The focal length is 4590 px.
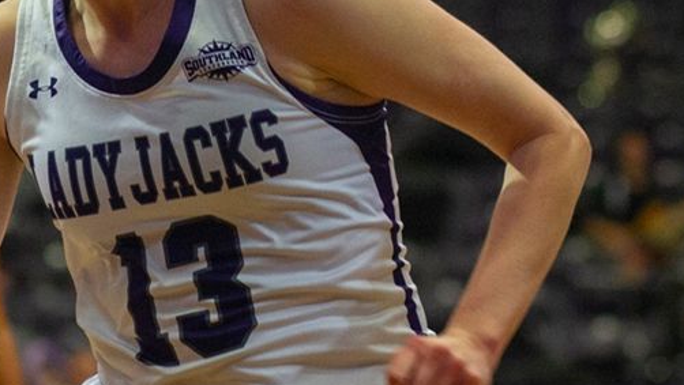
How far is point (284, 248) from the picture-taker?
20.9 feet

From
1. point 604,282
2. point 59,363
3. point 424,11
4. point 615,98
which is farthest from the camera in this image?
point 615,98

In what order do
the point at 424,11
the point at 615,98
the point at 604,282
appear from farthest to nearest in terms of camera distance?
the point at 615,98 > the point at 604,282 > the point at 424,11

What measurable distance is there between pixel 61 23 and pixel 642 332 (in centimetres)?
1795

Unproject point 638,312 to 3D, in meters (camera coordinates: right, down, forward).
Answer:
(1.61, 0.65, 24.97)

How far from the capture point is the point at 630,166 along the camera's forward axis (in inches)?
1029

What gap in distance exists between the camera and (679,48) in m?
31.8

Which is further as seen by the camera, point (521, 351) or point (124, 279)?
point (521, 351)

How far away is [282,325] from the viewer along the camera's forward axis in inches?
250

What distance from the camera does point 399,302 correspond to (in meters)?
6.55

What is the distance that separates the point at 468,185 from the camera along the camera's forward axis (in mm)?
27590

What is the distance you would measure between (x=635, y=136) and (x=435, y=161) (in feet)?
6.74

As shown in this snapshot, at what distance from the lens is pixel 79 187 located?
6457 mm

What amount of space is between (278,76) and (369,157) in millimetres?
226

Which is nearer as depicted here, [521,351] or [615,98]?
[521,351]

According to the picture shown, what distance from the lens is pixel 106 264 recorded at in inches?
259

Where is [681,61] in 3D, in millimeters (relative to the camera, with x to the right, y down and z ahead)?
(2314, -891, 31337)

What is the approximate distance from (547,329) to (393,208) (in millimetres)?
18217

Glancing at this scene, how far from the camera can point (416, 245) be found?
26.5 metres

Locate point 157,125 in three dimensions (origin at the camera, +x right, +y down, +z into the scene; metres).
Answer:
(-0.26, -0.09, 6.37)

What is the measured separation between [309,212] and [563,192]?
1.51 feet

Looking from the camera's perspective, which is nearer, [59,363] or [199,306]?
[199,306]

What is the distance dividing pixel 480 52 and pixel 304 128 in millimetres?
326
